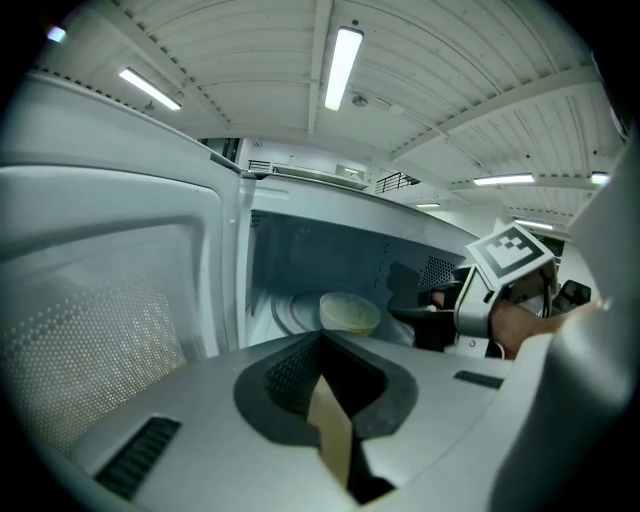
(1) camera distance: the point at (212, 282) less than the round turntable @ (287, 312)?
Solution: Yes.
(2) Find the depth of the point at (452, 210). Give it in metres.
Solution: 4.1 m.
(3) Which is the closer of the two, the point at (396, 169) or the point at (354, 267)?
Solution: The point at (354, 267).
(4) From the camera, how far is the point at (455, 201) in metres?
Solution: 4.0 m.
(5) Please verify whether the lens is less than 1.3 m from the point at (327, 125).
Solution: No.
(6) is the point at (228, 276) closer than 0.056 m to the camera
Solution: No.
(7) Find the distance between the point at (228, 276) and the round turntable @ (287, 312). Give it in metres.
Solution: 0.2 m.
